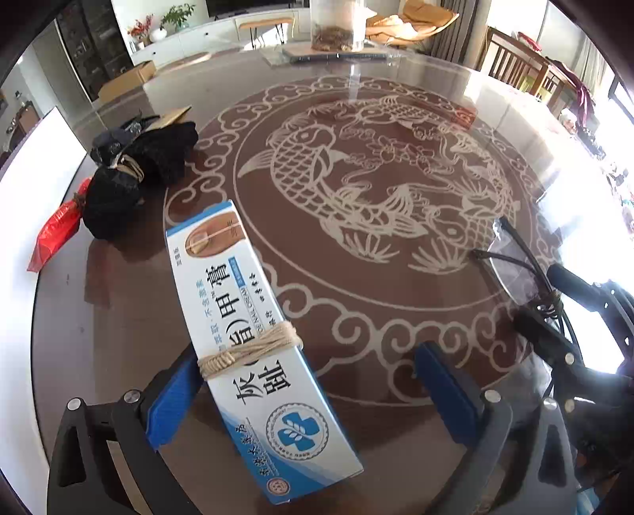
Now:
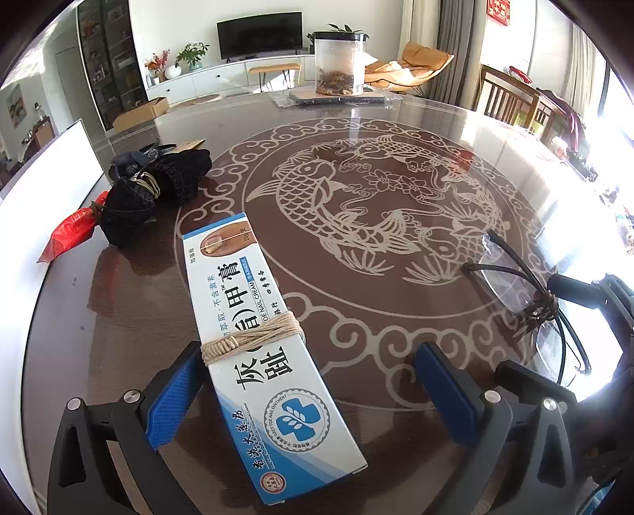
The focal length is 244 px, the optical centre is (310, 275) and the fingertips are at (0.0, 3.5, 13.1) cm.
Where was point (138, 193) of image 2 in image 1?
[119, 182]
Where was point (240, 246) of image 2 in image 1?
[228, 244]
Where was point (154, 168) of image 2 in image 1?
[134, 151]
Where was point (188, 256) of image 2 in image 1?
[174, 257]
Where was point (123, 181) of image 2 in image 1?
[101, 172]
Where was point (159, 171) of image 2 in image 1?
[140, 154]
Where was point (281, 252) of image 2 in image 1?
[278, 237]
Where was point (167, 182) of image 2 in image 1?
[150, 164]
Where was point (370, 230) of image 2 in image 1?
[374, 209]
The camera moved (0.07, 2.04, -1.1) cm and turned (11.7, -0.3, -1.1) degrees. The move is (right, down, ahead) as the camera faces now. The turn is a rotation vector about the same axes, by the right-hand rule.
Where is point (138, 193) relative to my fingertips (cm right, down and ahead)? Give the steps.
In image 1: (119, 182)
Lens distortion: too large to triangulate
Depth ≈ 14.2 cm
Right of the camera ≈ -12.9 cm
Down from the camera ≈ -6.1 cm
Offset = (right, down, depth) - fingertips = (-12.9, -6.1, 14.2) - (0.0, 3.5, 13.1) = (-12.9, -9.6, 1.1) cm
Is that point where the fingertips would close? no
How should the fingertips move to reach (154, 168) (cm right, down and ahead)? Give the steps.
In image 1: (134, 151)
Lens distortion: too large to triangulate
Depth ≈ 15.2 cm
Right of the camera ≈ -12.5 cm
Down from the camera ≈ -8.5 cm
Offset = (right, down, depth) - fingertips = (-12.5, -8.5, 15.2) - (0.0, 3.5, 13.1) = (-12.5, -12.0, 2.1) cm
Is that point where the fingertips would close? no
